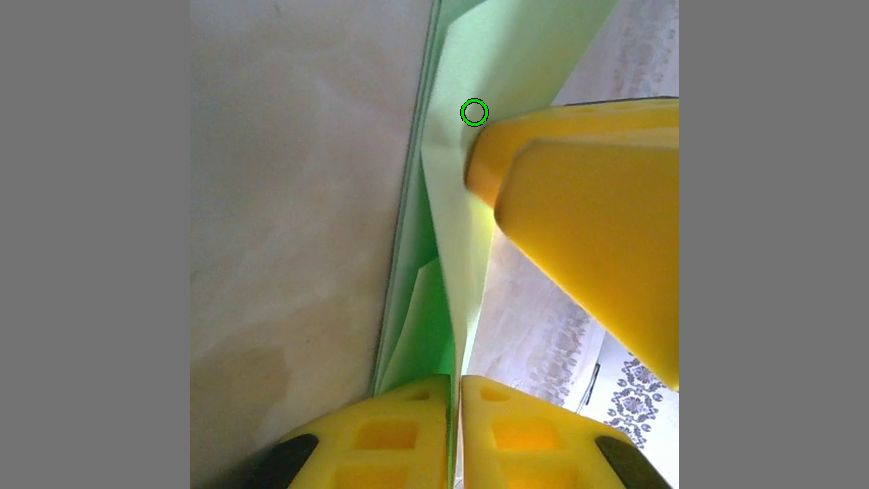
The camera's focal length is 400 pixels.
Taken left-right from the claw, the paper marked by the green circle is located 0.004 m to the right.
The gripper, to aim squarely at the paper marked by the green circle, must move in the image up.
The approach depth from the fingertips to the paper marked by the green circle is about 0.015 m.
